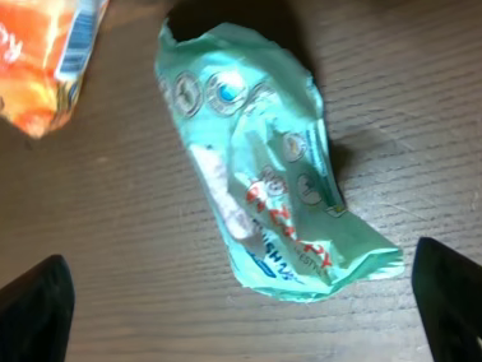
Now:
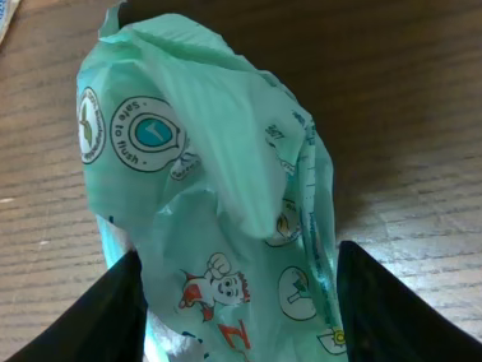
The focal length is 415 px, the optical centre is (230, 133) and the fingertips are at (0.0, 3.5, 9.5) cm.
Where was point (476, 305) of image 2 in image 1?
[426, 199]
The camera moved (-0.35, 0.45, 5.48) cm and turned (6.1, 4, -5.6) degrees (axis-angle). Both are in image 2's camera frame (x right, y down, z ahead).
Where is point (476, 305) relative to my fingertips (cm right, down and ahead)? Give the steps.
Same point in image 1: (426, 199)
Lens distortion: small
Without the rotation = (426, 199) rotated by (-6.1, -4, 5.6) degrees = (387, 260)
Shift in x = 387 - 476 = -89 px
Pixels from centre = 387 - 230 = 157 px
Depth = (focal length × move right - pixels from centre × move ahead) / shift = (415 × (-0.35) - 157 × 5.48) / (-89) = (-145.25 - 860.36) / (-89) = -1005.61 / (-89) = 11.3 cm
Right of the camera = (x - centre x) × depth / focal length = (476 - 230) × 11.3 / 415 = 6.7 cm
Down from the camera = (y - centre y) × depth / focal length = (305 - 133) × 11.3 / 415 = 4.7 cm
Offset = (right, down, depth) - fingertips = (6.7, 4.7, 11.3) - (0.0, 3.5, 9.5) = (6.7, 1.2, 1.8) cm
Between the fingers? no
